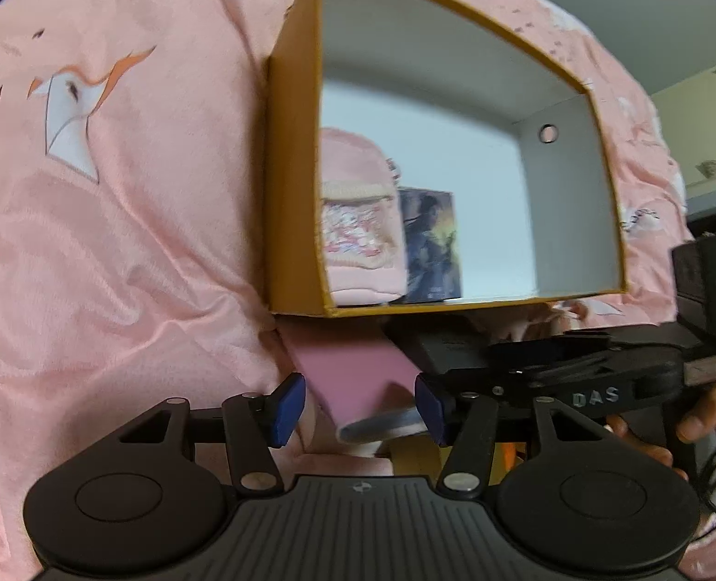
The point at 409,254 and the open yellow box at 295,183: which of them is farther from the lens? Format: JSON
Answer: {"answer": "point at 409,254"}
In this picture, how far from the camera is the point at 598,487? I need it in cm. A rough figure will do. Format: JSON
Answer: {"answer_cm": 5}
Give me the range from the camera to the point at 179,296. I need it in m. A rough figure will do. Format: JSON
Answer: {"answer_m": 0.17}
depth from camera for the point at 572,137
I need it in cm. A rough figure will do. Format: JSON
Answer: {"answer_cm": 29}
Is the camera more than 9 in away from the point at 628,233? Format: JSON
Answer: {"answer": true}
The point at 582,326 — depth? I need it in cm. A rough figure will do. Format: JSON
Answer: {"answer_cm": 31}
